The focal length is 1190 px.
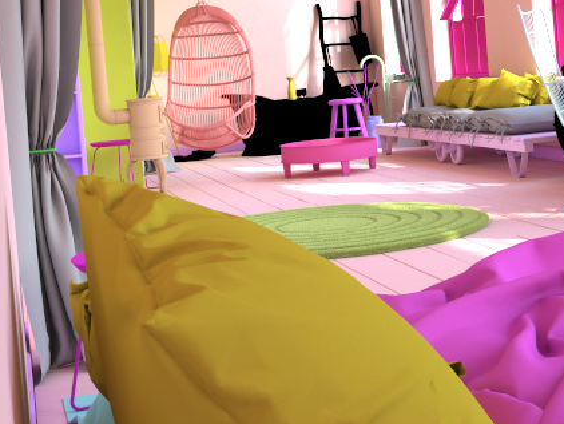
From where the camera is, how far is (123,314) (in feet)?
4.78

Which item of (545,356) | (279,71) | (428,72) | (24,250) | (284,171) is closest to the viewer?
(545,356)

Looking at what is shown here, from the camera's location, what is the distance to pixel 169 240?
1624 millimetres

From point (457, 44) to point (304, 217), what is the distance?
232 inches

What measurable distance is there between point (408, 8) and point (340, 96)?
1308mm

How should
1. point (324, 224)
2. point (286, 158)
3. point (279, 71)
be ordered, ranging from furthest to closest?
point (279, 71), point (286, 158), point (324, 224)

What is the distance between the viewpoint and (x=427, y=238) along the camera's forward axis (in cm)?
617

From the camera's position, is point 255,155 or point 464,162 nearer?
point 464,162

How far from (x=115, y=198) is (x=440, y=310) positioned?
900 millimetres

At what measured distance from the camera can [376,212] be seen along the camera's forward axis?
287 inches

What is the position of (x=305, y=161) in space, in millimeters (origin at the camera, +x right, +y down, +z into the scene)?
(205, -444, 10340)

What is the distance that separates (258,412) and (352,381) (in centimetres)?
14

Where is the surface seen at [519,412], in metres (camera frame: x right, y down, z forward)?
(0.40, 0.34, 2.02)

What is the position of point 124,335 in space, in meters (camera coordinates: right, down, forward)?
(-0.18, 0.14, 1.42)

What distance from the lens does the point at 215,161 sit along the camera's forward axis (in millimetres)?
13405

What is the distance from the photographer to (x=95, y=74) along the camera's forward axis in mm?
9587

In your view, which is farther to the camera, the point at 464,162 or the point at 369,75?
the point at 369,75

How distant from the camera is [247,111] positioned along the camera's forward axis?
10.9m

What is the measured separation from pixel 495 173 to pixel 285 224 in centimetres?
289

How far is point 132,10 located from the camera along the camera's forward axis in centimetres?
1234

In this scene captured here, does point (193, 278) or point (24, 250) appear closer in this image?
point (193, 278)

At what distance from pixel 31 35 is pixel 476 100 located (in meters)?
6.60

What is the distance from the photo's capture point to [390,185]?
9263mm
